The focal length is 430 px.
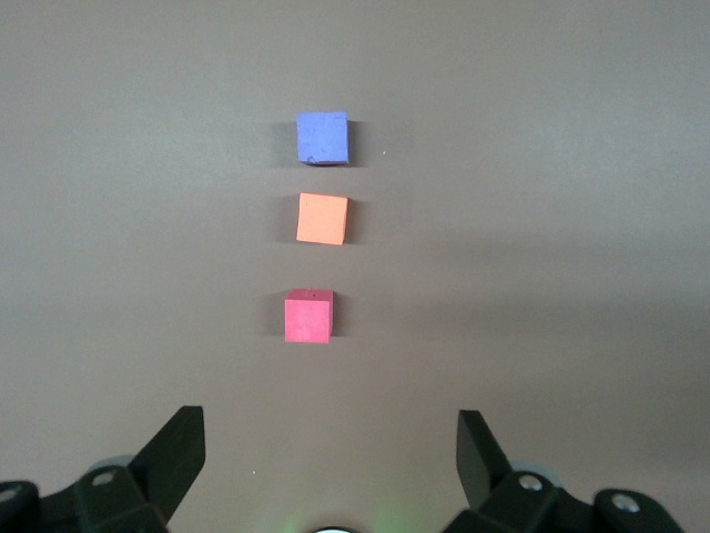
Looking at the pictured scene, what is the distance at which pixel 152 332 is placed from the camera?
64.2 cm

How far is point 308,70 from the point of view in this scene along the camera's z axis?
1.880 ft

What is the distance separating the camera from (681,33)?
1.825 feet

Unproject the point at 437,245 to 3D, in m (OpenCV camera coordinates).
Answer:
(0.112, -0.036, 0.611)

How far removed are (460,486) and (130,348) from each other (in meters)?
0.56

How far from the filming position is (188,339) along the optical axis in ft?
2.11

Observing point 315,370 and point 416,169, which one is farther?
point 315,370

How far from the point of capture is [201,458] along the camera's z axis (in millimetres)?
153

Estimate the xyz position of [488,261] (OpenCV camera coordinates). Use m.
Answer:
(0.186, -0.014, 0.613)

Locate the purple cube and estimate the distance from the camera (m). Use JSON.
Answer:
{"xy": [323, 138], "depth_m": 0.534}

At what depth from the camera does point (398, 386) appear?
0.65 metres

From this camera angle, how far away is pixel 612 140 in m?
0.58

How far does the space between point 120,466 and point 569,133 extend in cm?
63.1

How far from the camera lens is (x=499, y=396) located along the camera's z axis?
649 mm

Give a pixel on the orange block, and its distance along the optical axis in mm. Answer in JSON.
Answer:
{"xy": [323, 218], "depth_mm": 548}

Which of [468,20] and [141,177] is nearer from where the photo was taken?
[468,20]

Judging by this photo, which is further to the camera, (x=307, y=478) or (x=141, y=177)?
(x=307, y=478)

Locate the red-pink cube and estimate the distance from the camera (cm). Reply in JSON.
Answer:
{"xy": [307, 317], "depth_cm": 57.4}

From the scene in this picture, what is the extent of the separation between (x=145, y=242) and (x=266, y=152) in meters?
0.22

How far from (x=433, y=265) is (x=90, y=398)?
0.56 meters
